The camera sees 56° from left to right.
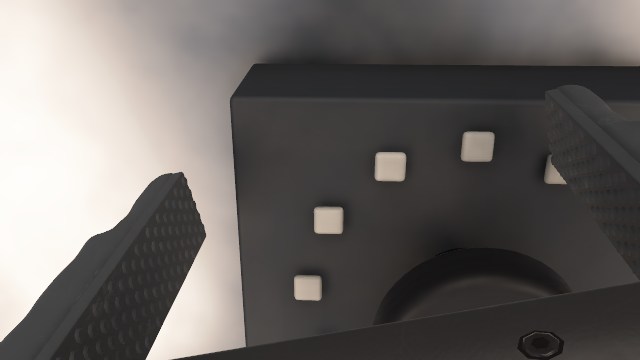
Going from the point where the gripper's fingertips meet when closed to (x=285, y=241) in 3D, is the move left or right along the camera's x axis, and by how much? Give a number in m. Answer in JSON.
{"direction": "left", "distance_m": 0.026}

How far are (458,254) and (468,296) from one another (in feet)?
0.049

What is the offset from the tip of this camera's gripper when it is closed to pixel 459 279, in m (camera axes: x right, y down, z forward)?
(0.025, 0.031, -0.020)

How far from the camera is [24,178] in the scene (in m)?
0.264

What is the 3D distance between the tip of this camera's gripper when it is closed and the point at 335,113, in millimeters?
21

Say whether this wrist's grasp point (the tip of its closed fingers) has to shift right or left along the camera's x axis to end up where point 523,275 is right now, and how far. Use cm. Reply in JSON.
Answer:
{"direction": "right", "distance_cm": 4.3}

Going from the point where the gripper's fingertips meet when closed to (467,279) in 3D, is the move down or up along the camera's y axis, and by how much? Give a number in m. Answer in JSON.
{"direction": "down", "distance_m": 0.031}

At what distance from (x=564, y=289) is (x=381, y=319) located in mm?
53

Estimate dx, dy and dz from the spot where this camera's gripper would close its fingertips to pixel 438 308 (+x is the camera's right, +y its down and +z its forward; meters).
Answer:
(0.020, 0.039, -0.018)

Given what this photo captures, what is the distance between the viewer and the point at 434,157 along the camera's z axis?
19.7 cm

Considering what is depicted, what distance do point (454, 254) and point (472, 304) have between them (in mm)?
17

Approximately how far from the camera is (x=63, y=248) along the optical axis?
0.909 feet

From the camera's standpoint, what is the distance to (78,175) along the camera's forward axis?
0.262 meters

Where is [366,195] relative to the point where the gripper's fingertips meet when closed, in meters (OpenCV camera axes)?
(0.002, 0.009, 0.019)

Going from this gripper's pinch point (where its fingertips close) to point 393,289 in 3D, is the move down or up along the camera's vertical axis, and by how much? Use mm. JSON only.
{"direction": "down", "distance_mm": 37}

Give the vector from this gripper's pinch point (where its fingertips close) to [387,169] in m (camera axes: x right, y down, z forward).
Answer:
(0.009, 0.000, 0.010)

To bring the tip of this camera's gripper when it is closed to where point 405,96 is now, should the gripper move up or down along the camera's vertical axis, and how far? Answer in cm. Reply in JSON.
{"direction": "up", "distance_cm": 2.3}

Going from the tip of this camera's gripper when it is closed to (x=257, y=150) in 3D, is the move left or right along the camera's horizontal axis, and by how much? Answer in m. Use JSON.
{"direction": "left", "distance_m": 0.034}

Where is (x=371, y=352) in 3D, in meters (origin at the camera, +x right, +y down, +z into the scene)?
(0.006, 0.020, 0.071)

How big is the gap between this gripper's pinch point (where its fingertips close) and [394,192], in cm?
2.3
